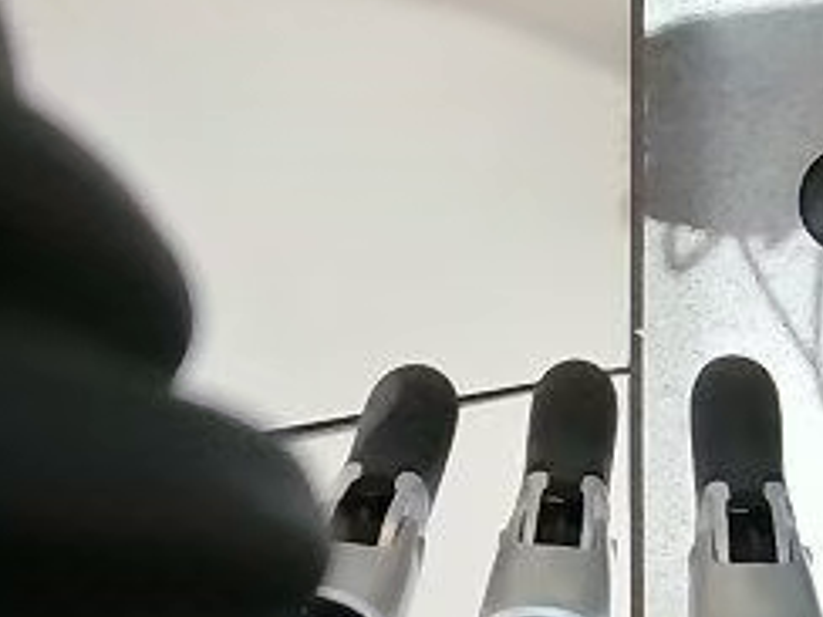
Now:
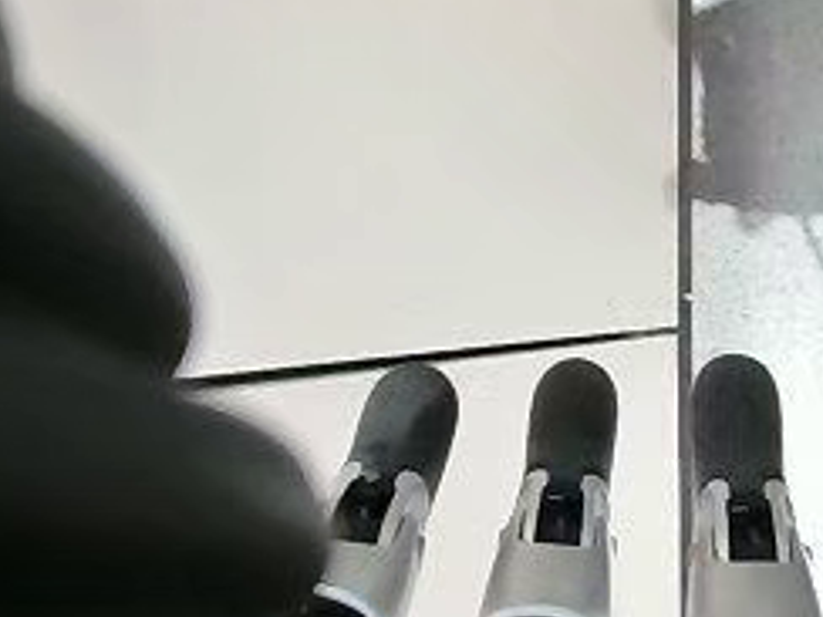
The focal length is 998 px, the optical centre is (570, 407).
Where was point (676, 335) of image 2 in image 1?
[627, 374]
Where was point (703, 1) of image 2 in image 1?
[655, 29]
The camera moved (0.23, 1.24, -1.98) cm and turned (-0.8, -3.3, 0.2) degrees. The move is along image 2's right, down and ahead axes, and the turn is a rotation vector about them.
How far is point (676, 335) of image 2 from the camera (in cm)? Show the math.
Match in image 1: (627, 374)
Lens distortion: small
With the camera's turn undone = (627, 374) rotated by (0.8, 3.3, -0.2) degrees = (685, 360)
Shift in y = 360 - 335 = 25 px
Pixels from centre = 360 - 407 = -47 px
Depth = (focal length * move down - pixels from centre * move ahead) / shift = (998 * 1.24 - (-47) * (-1.98)) / 25 = (1237.52 - 93.06) / 25 = 1144.46 / 25 = 45.8 cm
